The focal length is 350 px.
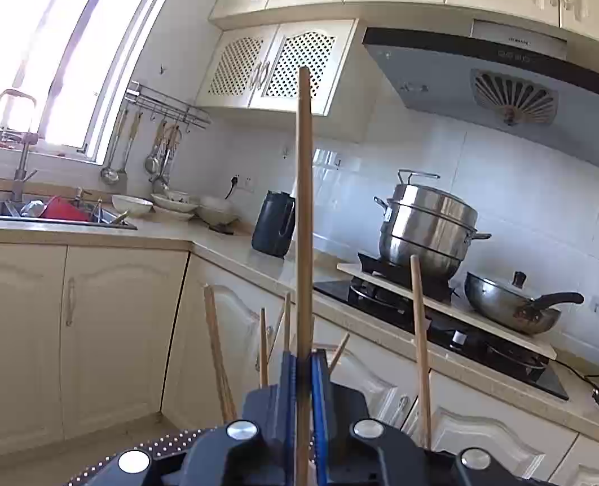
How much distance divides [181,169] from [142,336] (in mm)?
903

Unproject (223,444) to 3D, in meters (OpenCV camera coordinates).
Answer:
(-0.018, 0.047, 0.070)

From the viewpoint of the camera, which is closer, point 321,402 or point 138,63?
point 321,402

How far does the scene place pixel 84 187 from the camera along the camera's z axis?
48.44 inches

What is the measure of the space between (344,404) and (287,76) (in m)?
1.396

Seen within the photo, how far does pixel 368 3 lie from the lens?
0.994m

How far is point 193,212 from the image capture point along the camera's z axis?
1.547m

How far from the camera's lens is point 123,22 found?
1.184m

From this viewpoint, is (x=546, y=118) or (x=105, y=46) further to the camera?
(x=105, y=46)

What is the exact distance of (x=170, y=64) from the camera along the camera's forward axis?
137.4 centimetres

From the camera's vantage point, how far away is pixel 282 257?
127.9 centimetres

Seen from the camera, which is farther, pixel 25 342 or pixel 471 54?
pixel 471 54

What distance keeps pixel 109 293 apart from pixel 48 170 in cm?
64.7

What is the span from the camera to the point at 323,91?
1186 mm

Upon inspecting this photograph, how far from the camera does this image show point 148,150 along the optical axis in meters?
1.446

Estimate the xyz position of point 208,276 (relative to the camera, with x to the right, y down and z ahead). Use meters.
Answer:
(-0.284, 0.102, 1.060)

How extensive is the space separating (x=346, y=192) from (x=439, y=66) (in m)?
0.710

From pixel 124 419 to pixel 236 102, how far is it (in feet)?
4.461

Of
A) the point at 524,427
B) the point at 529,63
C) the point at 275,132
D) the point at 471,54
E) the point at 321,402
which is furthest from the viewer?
the point at 275,132

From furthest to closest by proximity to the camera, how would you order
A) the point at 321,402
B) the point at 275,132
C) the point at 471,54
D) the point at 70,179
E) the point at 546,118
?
the point at 275,132 > the point at 70,179 > the point at 546,118 > the point at 471,54 > the point at 321,402

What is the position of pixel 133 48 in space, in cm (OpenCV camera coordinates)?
(-72.6, -88.2, 123.6)

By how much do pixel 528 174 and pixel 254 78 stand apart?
117.0 centimetres

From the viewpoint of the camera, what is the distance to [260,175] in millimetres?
1731
